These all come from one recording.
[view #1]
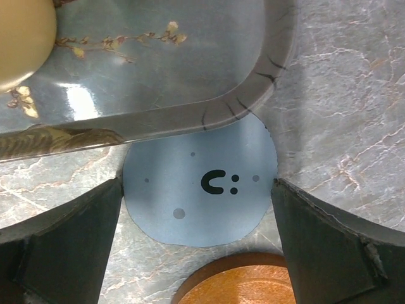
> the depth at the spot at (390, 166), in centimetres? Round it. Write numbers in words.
Fifteen centimetres.
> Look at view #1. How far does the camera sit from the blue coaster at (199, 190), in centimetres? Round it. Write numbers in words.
Fifteen centimetres.
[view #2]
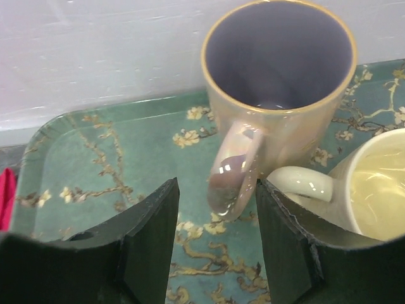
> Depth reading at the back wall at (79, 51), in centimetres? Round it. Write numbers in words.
Twenty-three centimetres.
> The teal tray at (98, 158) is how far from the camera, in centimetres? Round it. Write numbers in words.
Twenty-eight centimetres.
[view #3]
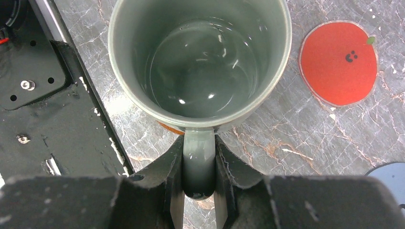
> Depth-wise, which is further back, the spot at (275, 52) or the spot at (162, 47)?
The spot at (162, 47).
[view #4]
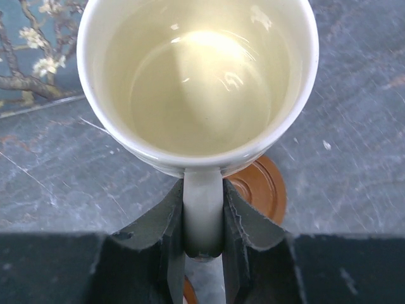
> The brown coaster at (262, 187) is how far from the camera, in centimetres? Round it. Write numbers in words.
Twenty-seven centimetres.
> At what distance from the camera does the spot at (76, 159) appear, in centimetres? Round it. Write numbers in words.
Twenty-eight centimetres.
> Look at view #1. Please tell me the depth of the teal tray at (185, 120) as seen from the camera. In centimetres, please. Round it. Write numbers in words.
Thirteen centimetres.
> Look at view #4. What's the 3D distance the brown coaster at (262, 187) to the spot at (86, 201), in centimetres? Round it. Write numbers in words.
Eighteen centimetres.
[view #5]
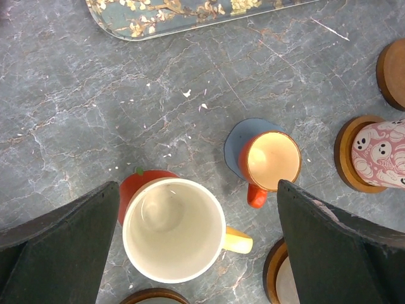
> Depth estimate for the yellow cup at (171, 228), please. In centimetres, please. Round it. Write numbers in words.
Thirty centimetres.
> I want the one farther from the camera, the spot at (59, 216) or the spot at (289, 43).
The spot at (289, 43).
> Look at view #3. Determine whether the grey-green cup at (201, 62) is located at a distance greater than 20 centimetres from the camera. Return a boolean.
False
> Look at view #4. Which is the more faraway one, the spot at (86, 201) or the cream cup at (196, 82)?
The spot at (86, 201).
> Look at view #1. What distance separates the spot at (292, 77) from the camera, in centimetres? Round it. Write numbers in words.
Fourteen centimetres.
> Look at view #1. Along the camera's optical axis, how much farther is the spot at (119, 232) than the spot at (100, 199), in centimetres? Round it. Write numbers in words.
Four centimetres.
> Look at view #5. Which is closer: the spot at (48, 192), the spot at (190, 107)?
The spot at (48, 192).
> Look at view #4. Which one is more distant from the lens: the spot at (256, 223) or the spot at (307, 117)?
The spot at (307, 117).
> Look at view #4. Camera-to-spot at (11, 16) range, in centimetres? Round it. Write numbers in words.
Twenty-nine centimetres.
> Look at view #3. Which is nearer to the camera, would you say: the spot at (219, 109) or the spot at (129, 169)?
The spot at (219, 109).
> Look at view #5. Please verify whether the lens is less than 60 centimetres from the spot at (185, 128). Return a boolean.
True
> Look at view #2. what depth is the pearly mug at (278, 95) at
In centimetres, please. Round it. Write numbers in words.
Twenty-three centimetres.
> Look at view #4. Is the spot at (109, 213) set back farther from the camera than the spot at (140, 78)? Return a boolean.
True
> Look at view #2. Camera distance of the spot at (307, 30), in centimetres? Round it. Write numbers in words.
Eighteen centimetres.
